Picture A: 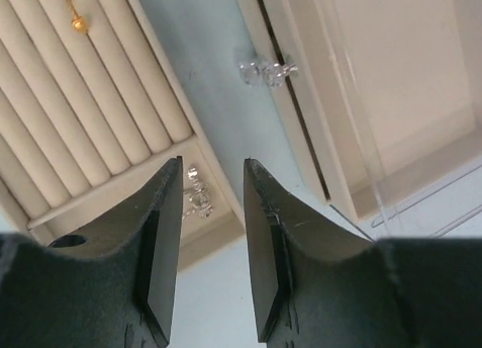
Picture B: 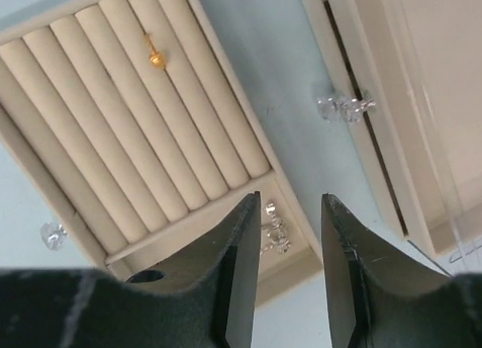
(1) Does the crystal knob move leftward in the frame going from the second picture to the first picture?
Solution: yes
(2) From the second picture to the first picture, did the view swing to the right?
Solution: yes
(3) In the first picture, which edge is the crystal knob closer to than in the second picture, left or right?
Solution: left
